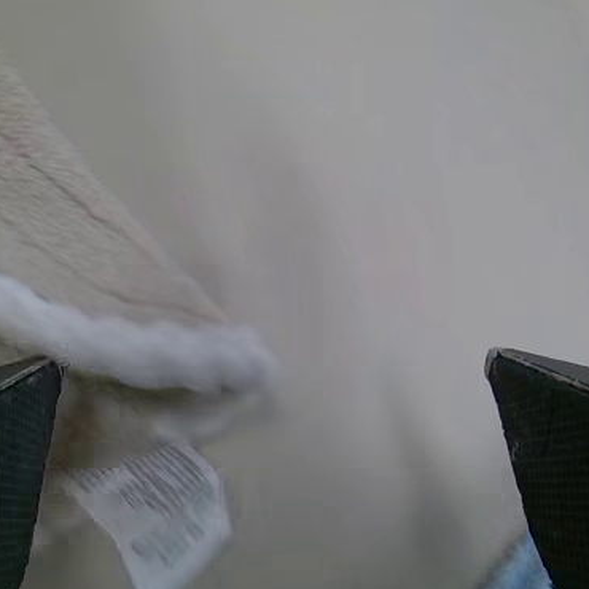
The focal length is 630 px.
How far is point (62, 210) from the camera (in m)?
0.109
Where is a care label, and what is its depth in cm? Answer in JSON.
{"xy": [159, 516], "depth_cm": 12.6}
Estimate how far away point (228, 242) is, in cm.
15.4
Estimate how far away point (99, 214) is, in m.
0.114
